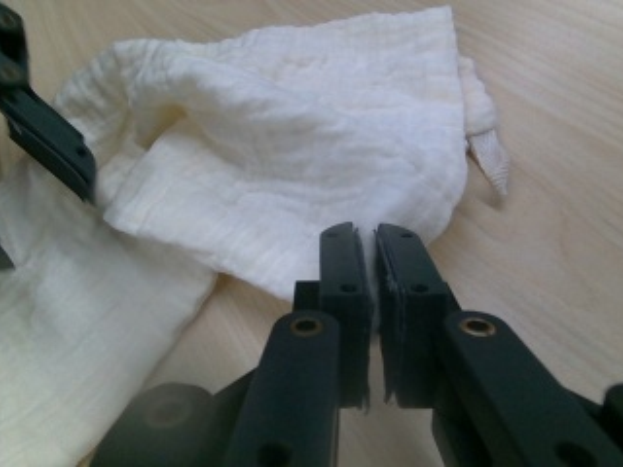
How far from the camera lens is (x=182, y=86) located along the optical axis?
0.543 feet

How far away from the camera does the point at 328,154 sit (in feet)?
0.505

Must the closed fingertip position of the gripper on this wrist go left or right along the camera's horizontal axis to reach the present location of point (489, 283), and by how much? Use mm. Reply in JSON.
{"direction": "right", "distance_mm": 43}

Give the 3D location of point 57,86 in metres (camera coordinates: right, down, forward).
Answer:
(-0.161, -0.093, 0.273)

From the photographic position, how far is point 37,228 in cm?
19.4

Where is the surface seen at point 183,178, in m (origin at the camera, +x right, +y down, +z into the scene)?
(-0.053, -0.023, 0.179)

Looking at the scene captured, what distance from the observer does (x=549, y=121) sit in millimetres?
164

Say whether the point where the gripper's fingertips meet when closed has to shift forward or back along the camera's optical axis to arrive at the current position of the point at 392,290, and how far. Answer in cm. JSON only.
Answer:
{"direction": "back", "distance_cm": 3.1}

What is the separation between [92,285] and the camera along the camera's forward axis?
0.167 meters

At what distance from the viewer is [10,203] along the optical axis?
210 mm

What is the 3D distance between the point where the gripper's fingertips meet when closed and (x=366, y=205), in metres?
0.032

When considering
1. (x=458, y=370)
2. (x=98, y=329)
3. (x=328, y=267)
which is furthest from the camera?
(x=98, y=329)

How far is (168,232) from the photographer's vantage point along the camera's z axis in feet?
0.526

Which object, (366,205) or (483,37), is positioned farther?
(483,37)

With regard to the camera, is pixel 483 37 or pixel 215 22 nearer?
pixel 483 37

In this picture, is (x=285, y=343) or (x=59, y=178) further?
(x=59, y=178)

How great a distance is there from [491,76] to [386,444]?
160mm

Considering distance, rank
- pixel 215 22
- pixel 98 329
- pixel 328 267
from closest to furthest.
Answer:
pixel 328 267
pixel 98 329
pixel 215 22

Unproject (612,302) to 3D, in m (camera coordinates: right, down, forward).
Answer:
(0.088, 0.020, 0.120)

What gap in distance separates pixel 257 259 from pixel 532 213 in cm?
9.6

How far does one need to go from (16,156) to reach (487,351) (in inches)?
10.35

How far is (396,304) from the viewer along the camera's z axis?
0.260 feet

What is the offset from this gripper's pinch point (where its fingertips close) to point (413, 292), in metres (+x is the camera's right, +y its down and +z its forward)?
(0.005, 0.004, -0.035)

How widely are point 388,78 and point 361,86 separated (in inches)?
0.51

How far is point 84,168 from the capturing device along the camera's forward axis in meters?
0.154

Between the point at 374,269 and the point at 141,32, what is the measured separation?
0.274 m

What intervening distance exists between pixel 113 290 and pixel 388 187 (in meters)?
0.110
